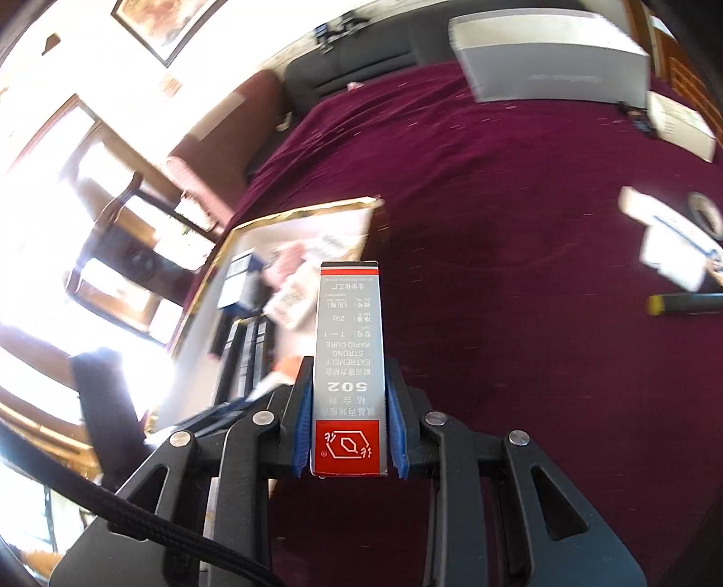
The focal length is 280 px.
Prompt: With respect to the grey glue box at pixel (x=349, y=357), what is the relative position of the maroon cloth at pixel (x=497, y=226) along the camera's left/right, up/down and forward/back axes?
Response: Right: 0.125 m, up: 0.083 m and forward: 0.099 m.

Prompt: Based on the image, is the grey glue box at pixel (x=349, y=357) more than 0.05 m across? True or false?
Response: False.

